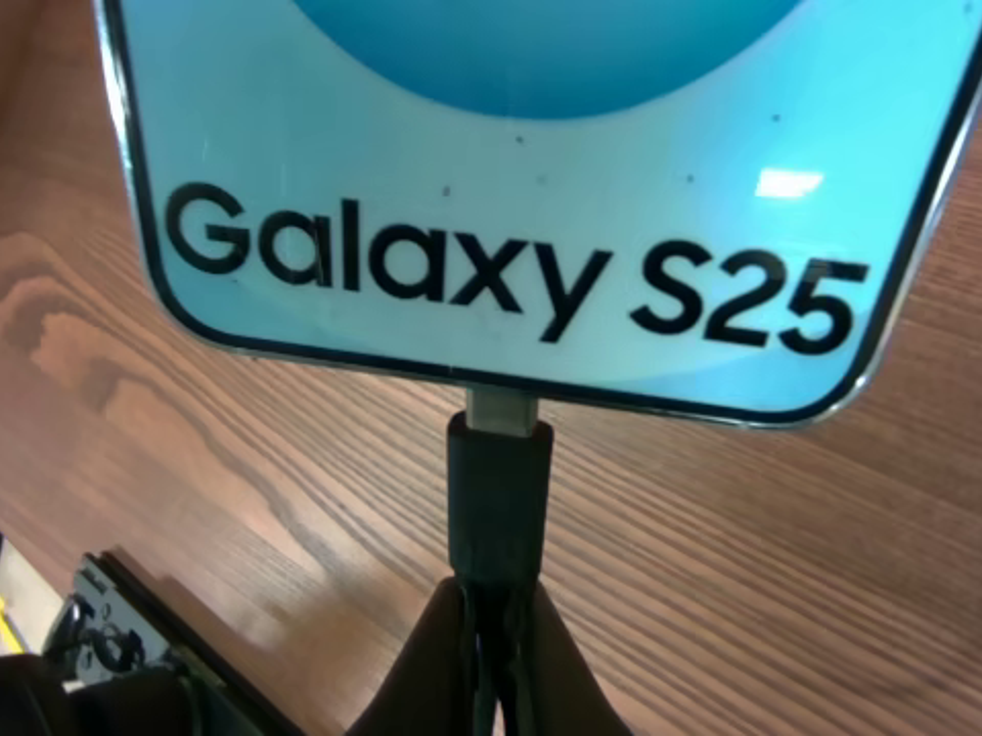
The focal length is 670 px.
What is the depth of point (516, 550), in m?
0.085
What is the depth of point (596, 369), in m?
0.066
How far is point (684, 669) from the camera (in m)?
0.300
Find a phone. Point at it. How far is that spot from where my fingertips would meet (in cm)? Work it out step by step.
Where the fingertips would meet: pixel (491, 610), depth ≈ 9.5 cm
Phone: pixel (573, 201), depth ≈ 6.0 cm
Forward = object depth - fingertip depth = 6.0 - 9.5 = -3.5 cm
Right of the fingertips ≈ 0.8 cm
Down from the fingertips ≈ -5.0 cm
Total distance = √(forward² + right² + down²) = √((-3.5)² + 0.8² + (-5.0)²) = 6.2 cm
